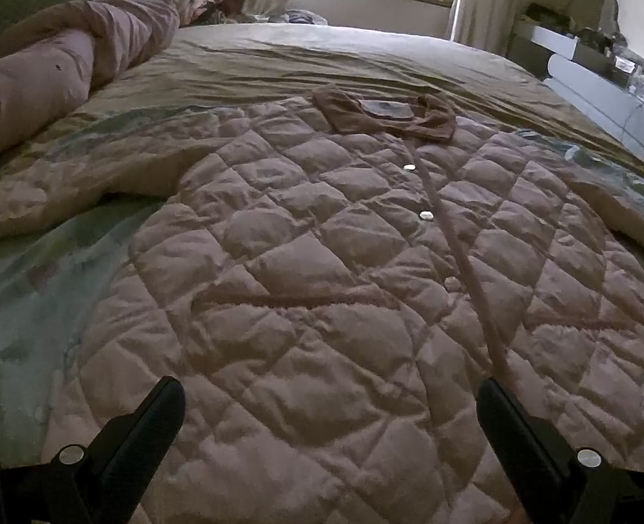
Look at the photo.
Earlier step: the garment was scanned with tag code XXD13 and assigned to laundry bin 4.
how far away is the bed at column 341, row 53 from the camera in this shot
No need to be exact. 0.96 m
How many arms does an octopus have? An octopus has eight arms.
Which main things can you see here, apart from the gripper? Quilted jacket, bed, bedding, curtain
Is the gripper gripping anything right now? No, its two black fingers are open with nothing held between them.
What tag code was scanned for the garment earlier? The tag code scanned earlier was XXD13.
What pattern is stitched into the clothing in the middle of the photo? Diamond quilting
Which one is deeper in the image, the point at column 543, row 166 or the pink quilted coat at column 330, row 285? the point at column 543, row 166
